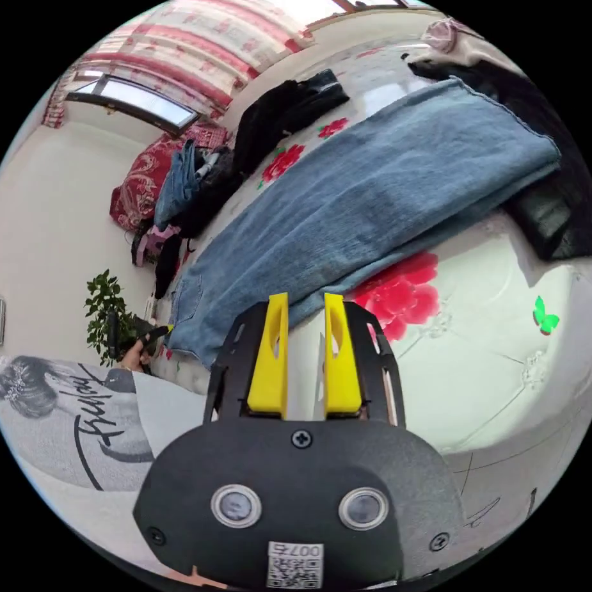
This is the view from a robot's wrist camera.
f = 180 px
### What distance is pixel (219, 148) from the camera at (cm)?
62.9 cm

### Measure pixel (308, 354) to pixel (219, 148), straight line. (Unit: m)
0.948 m

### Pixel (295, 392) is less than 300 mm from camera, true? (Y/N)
Y

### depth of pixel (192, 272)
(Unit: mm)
462 mm

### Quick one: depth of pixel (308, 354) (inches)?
7.6 in

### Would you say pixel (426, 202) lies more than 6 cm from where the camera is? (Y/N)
Y

